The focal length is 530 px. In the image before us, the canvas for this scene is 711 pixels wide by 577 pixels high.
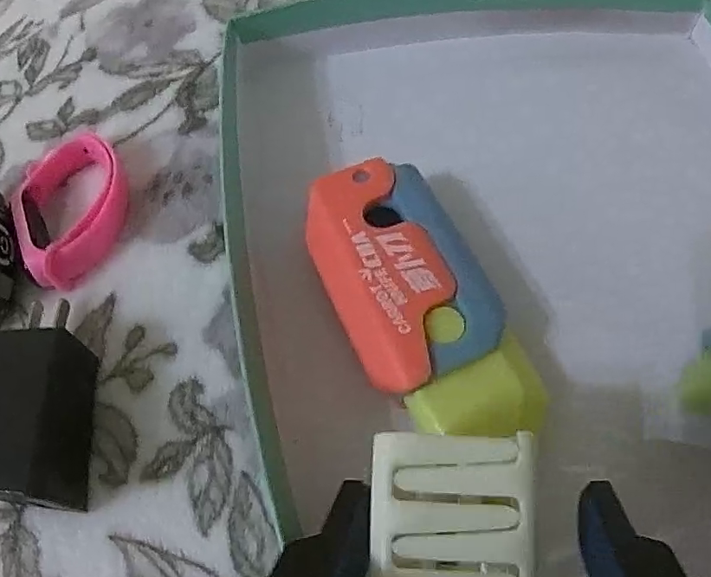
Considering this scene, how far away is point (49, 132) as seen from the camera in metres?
0.217

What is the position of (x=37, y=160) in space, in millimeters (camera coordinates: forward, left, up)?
(210, 150, 62)

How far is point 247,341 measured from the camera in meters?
0.128

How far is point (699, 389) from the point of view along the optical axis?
0.123m

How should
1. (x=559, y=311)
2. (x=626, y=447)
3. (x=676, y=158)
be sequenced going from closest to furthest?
(x=626, y=447) → (x=559, y=311) → (x=676, y=158)

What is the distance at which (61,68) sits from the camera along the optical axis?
0.242 metres

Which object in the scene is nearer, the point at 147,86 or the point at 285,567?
the point at 285,567

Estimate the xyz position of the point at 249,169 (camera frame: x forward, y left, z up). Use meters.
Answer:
(0.187, 0.039, 0.043)

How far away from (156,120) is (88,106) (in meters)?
0.047

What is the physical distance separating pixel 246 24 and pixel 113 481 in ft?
0.557

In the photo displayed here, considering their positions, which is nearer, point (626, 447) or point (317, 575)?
point (317, 575)

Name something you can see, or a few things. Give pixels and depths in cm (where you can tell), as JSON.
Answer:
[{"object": "black charger", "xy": [29, 426], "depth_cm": 12.6}, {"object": "cream slotted clip", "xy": [453, 560], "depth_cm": 8.3}, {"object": "teal-rimmed white box", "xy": [233, 196], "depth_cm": 15.2}, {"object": "pink wristband", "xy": [71, 220]}]

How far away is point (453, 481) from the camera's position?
89 mm

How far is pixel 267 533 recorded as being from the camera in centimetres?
13.4

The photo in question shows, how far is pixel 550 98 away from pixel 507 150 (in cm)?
3.8

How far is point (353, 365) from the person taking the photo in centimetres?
15.1

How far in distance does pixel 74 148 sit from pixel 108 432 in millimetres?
118

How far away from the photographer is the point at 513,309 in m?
0.155
